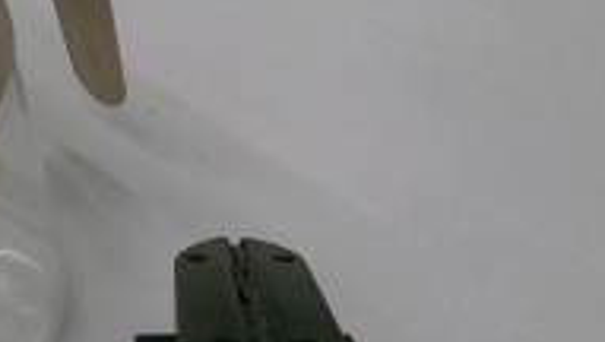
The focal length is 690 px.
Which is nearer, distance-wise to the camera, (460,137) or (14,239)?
(14,239)

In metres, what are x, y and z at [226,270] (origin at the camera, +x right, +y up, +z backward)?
(-0.011, -0.014, -0.095)

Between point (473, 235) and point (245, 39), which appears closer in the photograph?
point (473, 235)

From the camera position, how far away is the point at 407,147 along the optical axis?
20.7 centimetres

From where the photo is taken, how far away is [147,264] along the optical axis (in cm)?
17.0

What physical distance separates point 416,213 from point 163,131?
7.4 centimetres

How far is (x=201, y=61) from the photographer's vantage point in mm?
219

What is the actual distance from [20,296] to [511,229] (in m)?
0.128

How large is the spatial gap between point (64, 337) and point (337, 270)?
6.9 cm

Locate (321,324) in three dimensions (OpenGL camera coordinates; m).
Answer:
(0.002, -0.018, -0.081)

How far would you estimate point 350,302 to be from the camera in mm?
171

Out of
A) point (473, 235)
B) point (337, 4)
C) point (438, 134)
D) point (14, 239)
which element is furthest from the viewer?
point (337, 4)

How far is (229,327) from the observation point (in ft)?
0.265

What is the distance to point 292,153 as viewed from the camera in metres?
0.200

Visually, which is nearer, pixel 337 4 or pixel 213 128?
pixel 213 128

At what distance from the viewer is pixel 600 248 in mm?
193

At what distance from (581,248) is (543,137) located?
0.038 m

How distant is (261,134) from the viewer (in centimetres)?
20.3

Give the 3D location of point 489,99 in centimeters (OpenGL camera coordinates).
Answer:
(5.4, 2.1, -22.4)

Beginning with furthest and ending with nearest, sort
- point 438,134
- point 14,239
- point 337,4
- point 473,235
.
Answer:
point 337,4, point 438,134, point 473,235, point 14,239

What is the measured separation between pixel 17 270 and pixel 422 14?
157mm

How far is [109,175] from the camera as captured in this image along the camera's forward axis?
18.6 centimetres

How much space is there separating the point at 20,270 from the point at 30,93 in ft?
0.210
